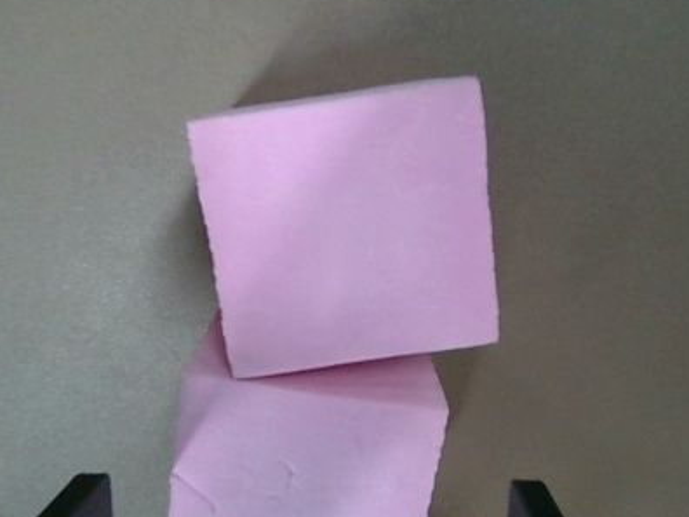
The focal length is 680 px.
the point at x=361, y=214 → the pink block @ x=308, y=493 length: 70 mm.
sensor-to-point at x=501, y=460 distance: 231 mm.
estimated depth of the pink block @ x=308, y=493: 164 mm.
the point at x=361, y=214-the point at x=550, y=239 closer to camera: The point at x=361, y=214.
